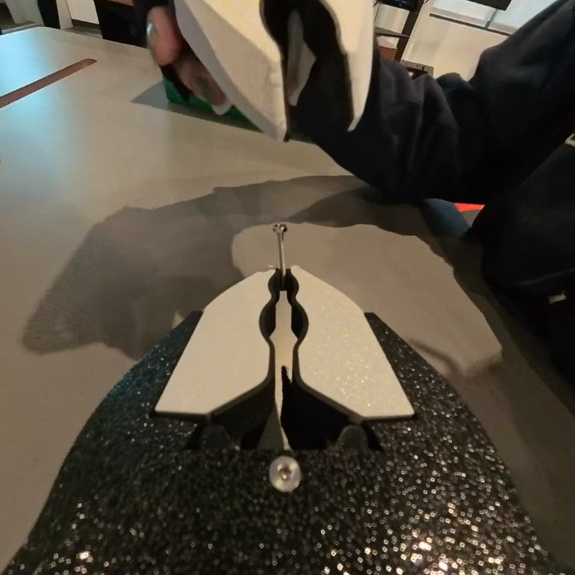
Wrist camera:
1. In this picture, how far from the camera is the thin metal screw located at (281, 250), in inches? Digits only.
5.3
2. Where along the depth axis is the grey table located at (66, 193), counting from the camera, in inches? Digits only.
9.5
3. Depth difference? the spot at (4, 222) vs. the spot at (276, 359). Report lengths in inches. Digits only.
1.2
